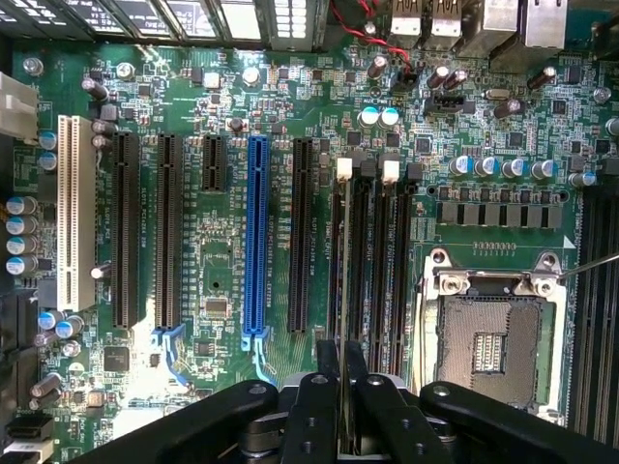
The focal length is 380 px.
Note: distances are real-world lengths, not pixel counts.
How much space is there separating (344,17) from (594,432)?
0.238m

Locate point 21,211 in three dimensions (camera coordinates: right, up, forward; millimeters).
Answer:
(-130, 11, 170)

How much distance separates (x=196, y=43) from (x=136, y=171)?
0.066 m

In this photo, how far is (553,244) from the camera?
18.8 cm

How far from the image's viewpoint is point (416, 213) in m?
0.185

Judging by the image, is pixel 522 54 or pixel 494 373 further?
pixel 494 373

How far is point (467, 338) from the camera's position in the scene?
0.613 ft

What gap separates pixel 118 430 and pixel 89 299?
0.067 metres

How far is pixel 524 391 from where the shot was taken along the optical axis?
19.0cm

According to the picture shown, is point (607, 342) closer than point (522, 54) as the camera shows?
No

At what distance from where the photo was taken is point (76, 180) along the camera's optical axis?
0.538 ft

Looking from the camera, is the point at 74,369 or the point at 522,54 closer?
the point at 522,54

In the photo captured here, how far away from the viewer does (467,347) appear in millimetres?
187

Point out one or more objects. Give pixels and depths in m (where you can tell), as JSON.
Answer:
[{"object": "green motherboard", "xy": [214, 290], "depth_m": 0.184}, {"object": "open processor socket", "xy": [489, 338], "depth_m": 0.187}, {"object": "ram", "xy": [344, 270]}, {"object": "white latch", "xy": [344, 171], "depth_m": 0.165}]

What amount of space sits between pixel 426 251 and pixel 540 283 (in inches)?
2.23

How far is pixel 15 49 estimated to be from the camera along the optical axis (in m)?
0.175

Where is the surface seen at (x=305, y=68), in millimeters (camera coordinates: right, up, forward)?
(-2, 80, 180)

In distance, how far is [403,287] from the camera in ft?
0.603
